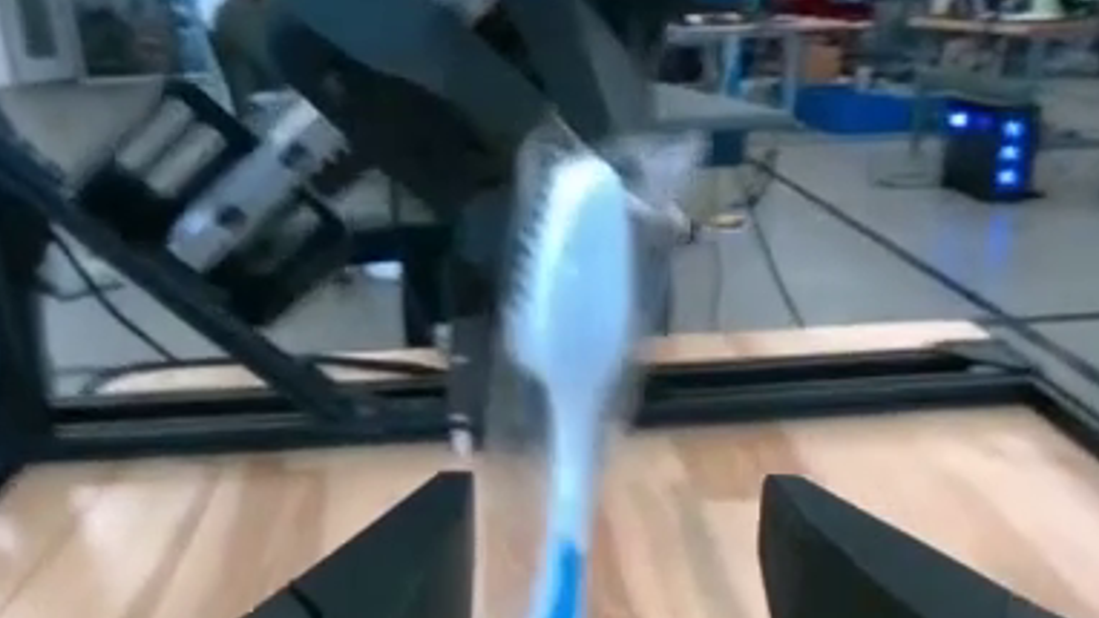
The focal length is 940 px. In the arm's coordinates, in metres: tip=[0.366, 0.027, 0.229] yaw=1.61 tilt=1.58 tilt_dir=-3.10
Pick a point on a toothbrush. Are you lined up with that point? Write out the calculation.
Toothbrush: at (571, 329)
Spot straight below the gripper: below the image
Offset right in the image ≈ -0.005 m
Offset up in the image ≈ 0.012 m
Image right, in the arm's axes = (cos(yaw), sin(yaw)) = (cos(1.61), sin(1.61)) = (-0.039, 0.999)
Image up, in the arm's axes = (-sin(yaw), cos(yaw)) = (-0.999, -0.039)
Move = offset right × image right + offset up × image up = -0.005 × (-0.039, 0.999) + 0.012 × (-0.999, -0.039) = (-0.012, -0.005) m
Goal = tip + move = (0.366, 0.027) + (-0.012, -0.005) = (0.354, 0.022) m
Length of the move = √((-0.012)² + (-0.005)²) = 0.013 m
Lined up (within 0.02 m)? 0.013 < 0.02, so yes
